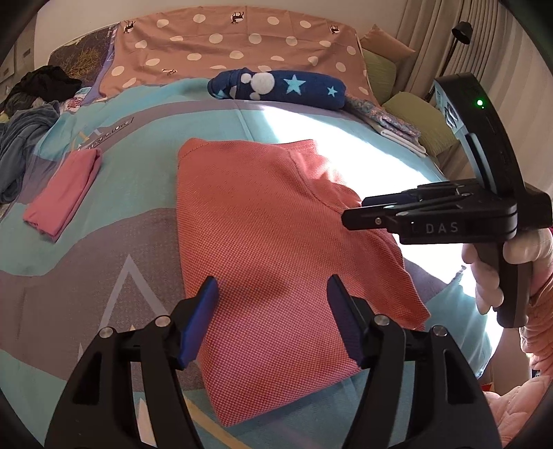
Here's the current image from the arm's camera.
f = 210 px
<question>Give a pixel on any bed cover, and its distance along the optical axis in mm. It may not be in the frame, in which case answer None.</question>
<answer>column 114, row 249, 163mm</answer>
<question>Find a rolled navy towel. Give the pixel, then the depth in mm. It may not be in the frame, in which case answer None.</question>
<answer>column 280, row 88, 452mm</answer>
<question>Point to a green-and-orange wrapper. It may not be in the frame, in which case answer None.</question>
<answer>None</answer>
